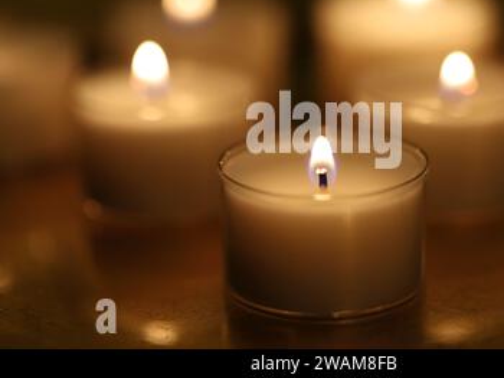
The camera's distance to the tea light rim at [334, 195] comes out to 0.380m.
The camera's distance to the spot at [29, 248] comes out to 0.415m.
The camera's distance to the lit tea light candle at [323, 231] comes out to 0.378m.
